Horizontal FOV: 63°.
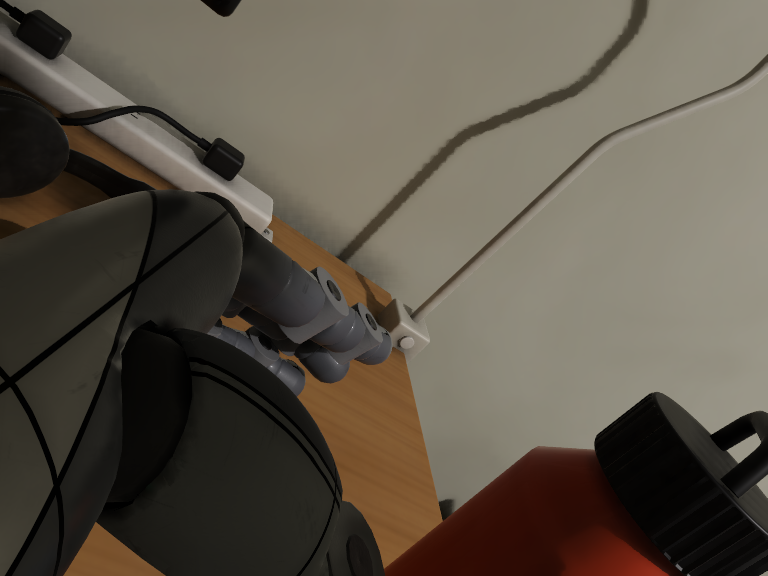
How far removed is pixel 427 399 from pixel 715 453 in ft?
2.307

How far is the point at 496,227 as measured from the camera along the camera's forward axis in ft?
2.580

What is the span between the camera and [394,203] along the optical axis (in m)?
0.753

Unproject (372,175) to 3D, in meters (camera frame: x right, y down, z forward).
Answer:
(-0.014, -0.132, 0.730)

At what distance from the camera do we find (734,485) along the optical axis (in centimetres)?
20.3

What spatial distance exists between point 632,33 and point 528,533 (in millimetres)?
622

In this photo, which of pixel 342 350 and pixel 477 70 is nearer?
pixel 342 350

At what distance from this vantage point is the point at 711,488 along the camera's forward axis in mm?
202

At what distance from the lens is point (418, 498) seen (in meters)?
0.501

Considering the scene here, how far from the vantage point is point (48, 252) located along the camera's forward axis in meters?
0.083

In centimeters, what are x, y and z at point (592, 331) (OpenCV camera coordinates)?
(30.0, 6.3, 89.5)

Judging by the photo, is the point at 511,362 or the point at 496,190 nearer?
the point at 496,190

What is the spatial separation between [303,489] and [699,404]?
41.69 inches

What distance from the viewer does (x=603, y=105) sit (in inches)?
28.24

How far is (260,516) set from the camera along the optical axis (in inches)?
3.47

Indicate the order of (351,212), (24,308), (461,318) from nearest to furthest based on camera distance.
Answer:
(24,308) < (351,212) < (461,318)

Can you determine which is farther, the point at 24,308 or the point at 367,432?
the point at 367,432

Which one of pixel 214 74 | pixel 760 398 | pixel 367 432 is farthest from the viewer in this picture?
pixel 760 398

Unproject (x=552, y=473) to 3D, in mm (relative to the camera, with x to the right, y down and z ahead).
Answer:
(65, 71, 239)

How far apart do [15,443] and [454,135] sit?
693 millimetres

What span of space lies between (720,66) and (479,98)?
0.918 ft

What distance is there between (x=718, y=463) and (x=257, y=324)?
17.2cm

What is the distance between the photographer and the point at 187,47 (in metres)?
0.634
